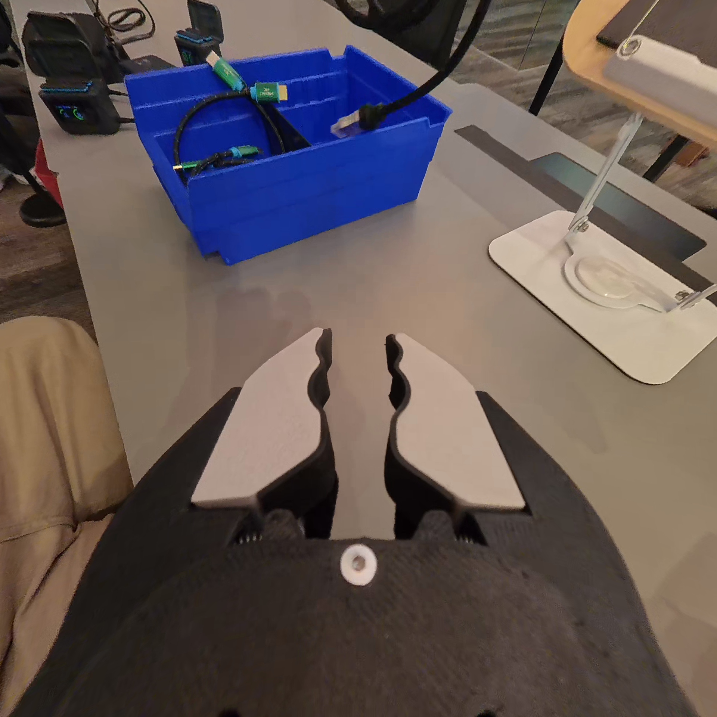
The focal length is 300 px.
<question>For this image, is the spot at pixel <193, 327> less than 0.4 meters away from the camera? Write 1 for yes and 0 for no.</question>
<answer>1</answer>
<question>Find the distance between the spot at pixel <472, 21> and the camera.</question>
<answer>The spot at pixel <472, 21> is at a depth of 0.188 meters.</answer>
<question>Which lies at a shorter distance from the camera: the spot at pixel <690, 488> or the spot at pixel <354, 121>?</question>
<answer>Out of the spot at pixel <690, 488> and the spot at pixel <354, 121>, closest to the camera is the spot at pixel <690, 488>.</answer>
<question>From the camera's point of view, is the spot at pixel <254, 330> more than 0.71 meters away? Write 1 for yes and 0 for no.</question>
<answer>0</answer>
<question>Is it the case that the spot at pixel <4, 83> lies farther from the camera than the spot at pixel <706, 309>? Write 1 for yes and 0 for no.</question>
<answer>1</answer>
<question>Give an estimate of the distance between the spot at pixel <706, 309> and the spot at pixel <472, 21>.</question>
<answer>The 3D distance between the spot at pixel <706, 309> and the spot at pixel <472, 21> comes to 0.378 meters.</answer>
